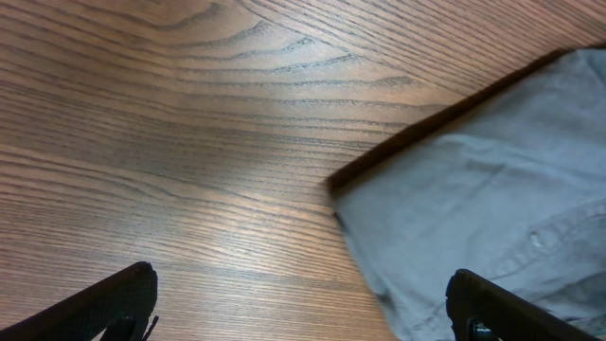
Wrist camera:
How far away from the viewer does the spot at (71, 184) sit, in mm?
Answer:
207 mm.
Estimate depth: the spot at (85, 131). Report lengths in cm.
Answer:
19.7 cm.
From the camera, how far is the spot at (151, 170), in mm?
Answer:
215 mm.
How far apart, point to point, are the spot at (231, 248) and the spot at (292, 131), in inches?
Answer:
4.3 in.
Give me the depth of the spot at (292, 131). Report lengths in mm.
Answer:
227 mm.
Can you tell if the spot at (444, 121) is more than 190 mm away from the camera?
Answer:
Yes.
